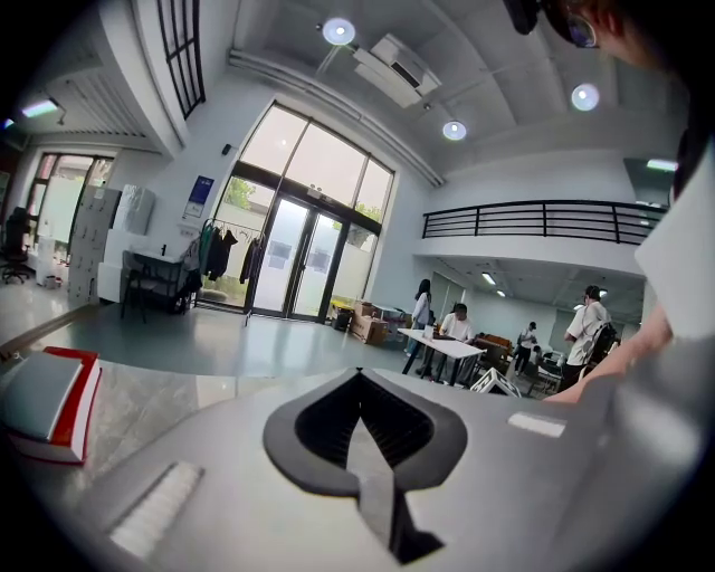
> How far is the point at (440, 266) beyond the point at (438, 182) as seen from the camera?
1.05 m
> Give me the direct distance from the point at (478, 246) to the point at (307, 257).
3.52 m
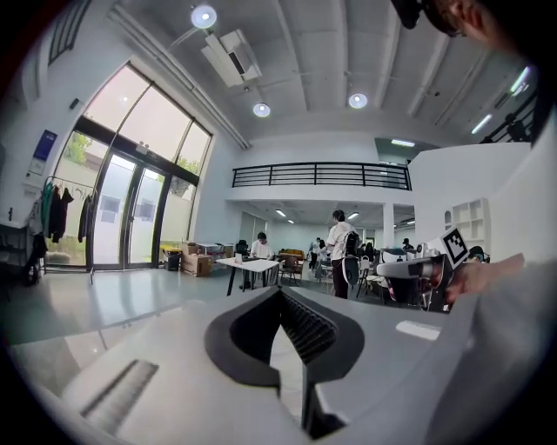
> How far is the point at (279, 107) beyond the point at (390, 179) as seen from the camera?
0.69 m
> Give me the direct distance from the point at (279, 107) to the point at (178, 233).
5.33 m
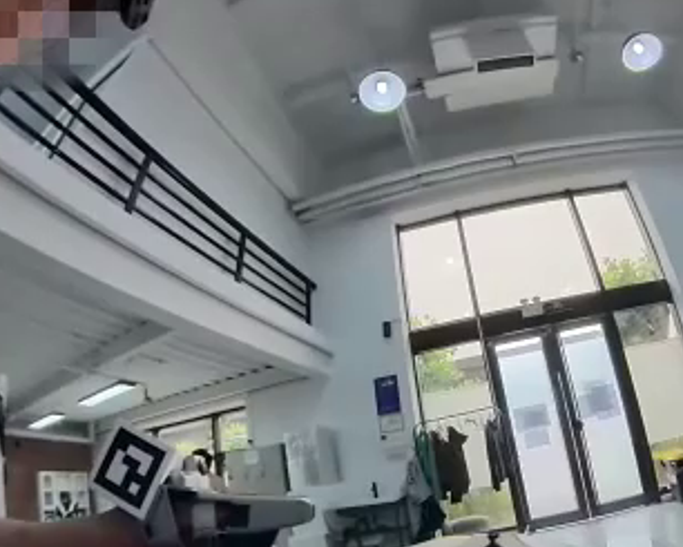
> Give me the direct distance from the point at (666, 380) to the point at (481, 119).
4.40 m
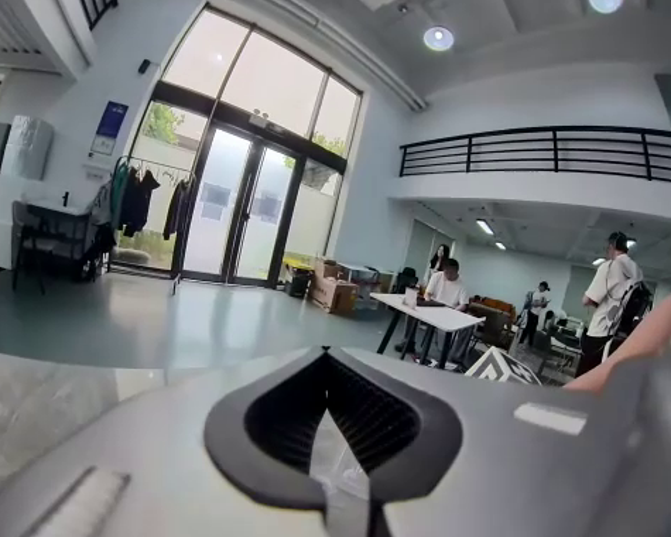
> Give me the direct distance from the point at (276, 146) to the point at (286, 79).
1.25 m
